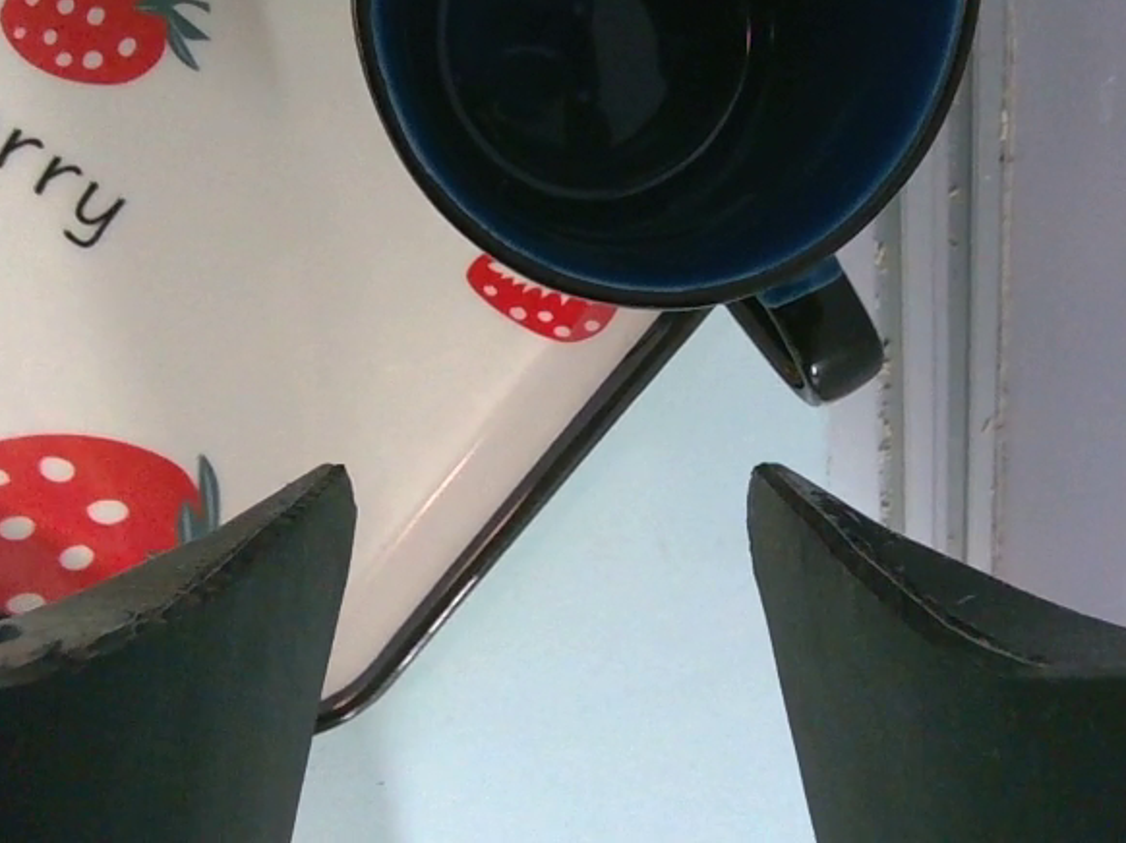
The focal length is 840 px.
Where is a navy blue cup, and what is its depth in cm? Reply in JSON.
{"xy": [662, 80], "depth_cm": 19.7}
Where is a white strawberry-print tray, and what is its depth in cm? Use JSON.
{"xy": [109, 292], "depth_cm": 20.5}
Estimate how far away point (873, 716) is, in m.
0.091
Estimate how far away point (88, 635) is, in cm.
7.3
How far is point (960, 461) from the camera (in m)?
0.293
